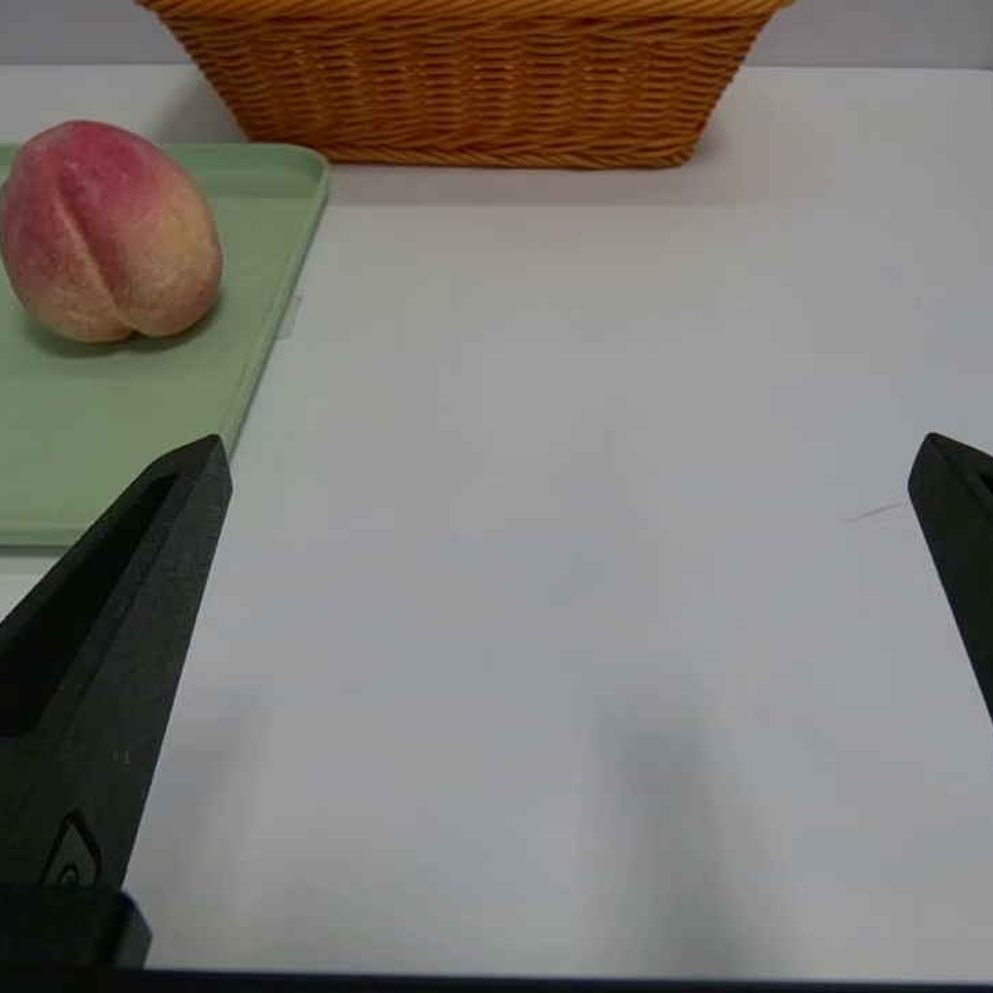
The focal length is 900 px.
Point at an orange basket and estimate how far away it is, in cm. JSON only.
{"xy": [577, 84], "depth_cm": 41.0}
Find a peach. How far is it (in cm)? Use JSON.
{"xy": [105, 218], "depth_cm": 28.6}
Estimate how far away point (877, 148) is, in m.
0.47
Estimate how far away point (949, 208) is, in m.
0.42
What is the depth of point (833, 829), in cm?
19.5
